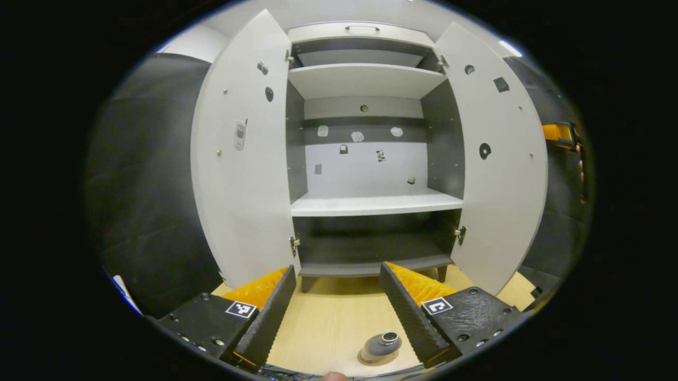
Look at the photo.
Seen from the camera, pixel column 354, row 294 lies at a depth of 16.8 inches.
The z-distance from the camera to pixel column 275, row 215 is 12.3 inches.
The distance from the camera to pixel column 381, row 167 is 24.5 inches.
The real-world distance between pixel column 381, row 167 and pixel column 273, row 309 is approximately 24.2 inches.
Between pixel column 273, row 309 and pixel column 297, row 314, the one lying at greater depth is pixel column 297, row 314.
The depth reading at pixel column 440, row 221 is 18.5 inches.
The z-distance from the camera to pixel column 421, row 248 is 17.8 inches.
